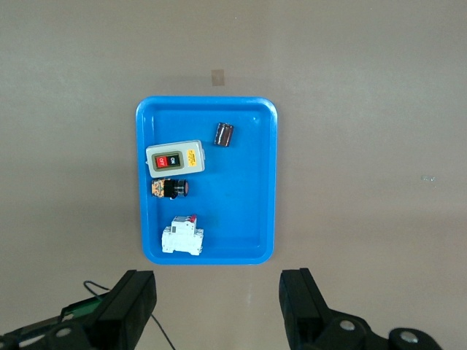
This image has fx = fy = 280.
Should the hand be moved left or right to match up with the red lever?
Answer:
Left, judging by the image.
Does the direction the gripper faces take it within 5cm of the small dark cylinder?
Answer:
Nope.
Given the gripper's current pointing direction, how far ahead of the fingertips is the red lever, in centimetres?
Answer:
Around 40cm forward.
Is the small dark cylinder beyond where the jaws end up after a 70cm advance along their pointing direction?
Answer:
Nope.
